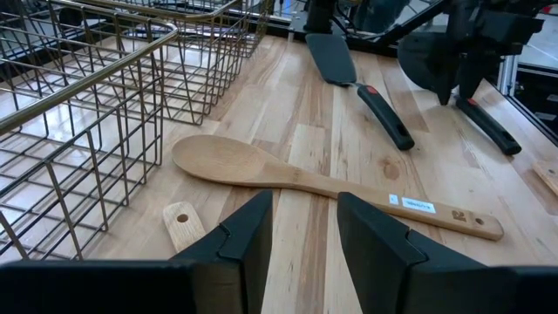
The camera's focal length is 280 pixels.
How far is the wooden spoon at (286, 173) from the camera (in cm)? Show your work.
Actual span ≈ 32.2 cm
Endpoints: (173, 149), (495, 217)
Span in pixels = √((495 - 173)² + (217 - 149)²) = 329 px
Depth = focal length × actual span / span in pixels = 280 × 32.2 / 329 = 27.4 cm
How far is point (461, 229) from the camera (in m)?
0.257
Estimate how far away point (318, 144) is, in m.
0.341
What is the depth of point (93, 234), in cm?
21.0
